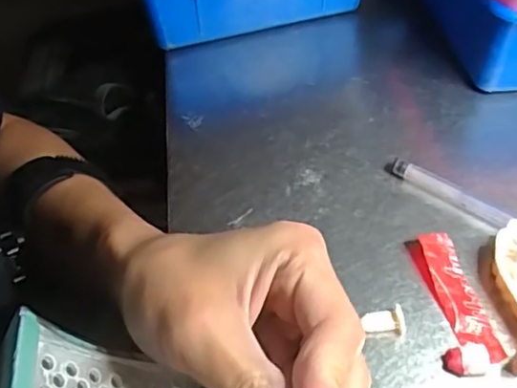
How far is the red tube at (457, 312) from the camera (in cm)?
26.0
